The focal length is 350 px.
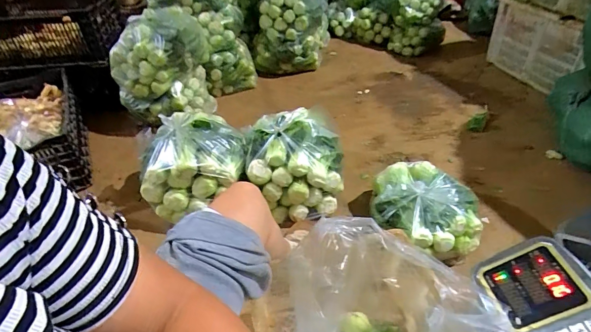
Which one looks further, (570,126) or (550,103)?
(550,103)

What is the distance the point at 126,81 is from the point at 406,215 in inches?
44.86

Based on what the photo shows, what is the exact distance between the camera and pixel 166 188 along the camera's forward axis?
3.340 feet

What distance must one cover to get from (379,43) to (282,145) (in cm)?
139.4

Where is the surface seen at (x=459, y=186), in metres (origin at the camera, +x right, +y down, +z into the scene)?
(0.455, 0.057, 0.979)

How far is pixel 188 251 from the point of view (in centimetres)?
51.5

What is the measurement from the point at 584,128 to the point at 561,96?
228 millimetres

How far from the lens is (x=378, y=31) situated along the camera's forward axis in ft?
7.07

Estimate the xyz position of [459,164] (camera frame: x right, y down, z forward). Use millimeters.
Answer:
(624, -7, 1344)

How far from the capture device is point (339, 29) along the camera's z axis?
7.230ft

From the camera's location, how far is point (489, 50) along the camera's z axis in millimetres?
2056

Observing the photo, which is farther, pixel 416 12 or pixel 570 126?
pixel 416 12

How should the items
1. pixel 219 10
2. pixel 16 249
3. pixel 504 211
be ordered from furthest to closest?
pixel 219 10
pixel 504 211
pixel 16 249

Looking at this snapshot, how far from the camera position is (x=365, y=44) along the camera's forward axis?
220.3 cm

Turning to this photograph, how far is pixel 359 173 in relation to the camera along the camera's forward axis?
4.062ft

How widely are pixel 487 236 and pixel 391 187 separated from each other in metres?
0.39

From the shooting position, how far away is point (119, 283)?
0.856 ft

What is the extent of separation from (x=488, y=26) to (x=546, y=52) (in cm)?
54.2

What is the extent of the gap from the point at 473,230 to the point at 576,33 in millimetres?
1123

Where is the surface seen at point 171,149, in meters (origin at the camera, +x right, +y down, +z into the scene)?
(-0.367, -0.049, 1.044)

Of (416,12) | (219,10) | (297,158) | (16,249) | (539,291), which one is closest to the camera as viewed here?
(16,249)

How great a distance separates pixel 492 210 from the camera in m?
1.21

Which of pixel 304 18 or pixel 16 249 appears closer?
pixel 16 249
